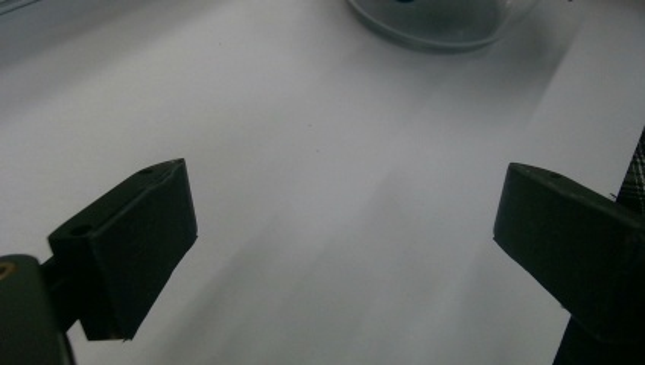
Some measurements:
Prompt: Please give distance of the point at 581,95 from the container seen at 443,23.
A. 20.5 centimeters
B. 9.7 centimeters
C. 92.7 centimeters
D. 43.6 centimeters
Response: B

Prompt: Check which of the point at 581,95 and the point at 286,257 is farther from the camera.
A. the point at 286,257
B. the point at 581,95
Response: B

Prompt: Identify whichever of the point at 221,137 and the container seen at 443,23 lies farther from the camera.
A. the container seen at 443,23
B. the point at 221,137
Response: A

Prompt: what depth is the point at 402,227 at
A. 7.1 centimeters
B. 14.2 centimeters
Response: B

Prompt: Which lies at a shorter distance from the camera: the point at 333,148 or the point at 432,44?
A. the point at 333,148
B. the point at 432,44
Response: A

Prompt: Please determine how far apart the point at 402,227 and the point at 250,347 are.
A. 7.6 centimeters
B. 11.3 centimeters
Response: A

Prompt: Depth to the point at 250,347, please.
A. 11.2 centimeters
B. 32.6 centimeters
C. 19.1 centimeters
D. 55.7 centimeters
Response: A

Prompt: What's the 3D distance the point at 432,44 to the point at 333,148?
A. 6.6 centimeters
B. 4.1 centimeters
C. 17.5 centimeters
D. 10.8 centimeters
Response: D

